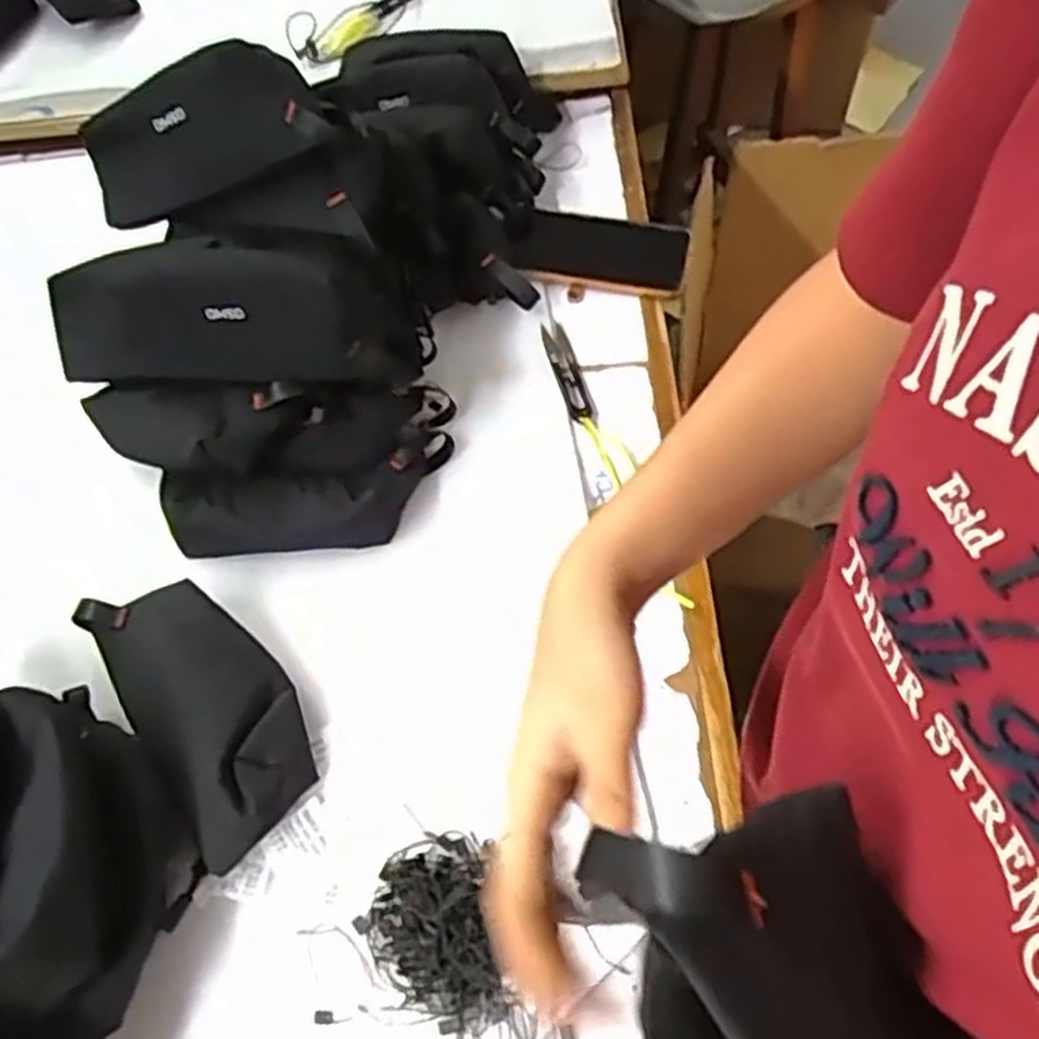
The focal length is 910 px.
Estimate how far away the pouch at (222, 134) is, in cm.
61.6
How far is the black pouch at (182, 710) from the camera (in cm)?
58.8
